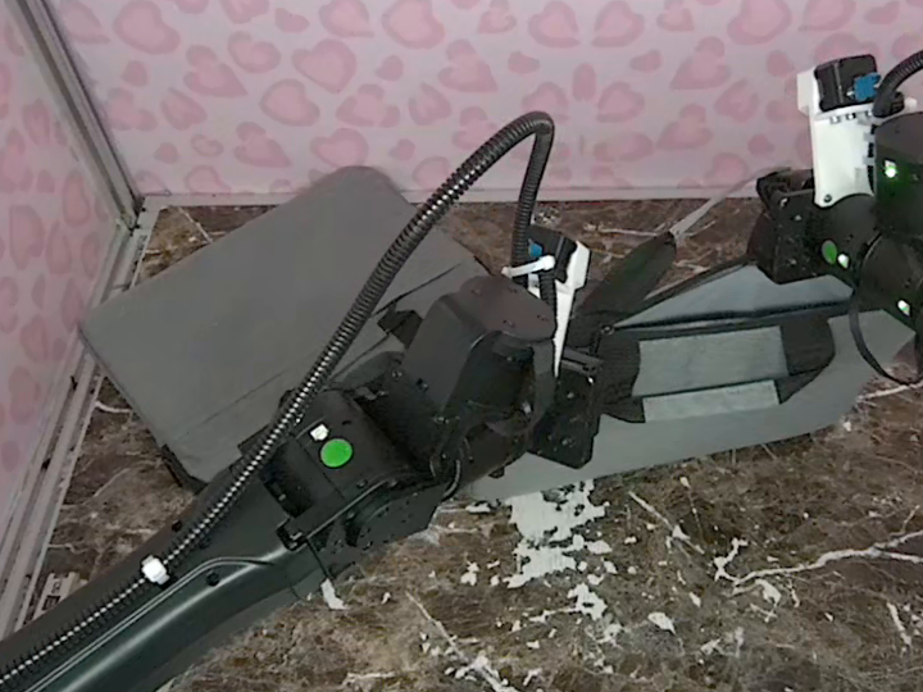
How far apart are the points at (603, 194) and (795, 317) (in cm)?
54.8
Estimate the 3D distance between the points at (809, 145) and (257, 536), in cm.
41.4
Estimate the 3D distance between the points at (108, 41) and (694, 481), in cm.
81.5
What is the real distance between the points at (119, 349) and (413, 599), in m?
0.43
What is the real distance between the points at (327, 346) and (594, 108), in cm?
77.9
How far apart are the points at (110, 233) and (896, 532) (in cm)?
101.6
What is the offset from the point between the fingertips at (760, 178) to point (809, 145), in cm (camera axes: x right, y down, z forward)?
0.8, -1.1, -10.4
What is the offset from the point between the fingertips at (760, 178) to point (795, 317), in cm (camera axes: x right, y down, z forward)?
2.9, 10.6, 0.8
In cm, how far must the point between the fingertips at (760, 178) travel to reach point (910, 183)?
21.2
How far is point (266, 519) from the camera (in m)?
0.45
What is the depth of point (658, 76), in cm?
114.1
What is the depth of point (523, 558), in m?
0.93
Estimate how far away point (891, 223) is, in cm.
54.5
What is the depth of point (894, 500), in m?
0.96
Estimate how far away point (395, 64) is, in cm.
112.3
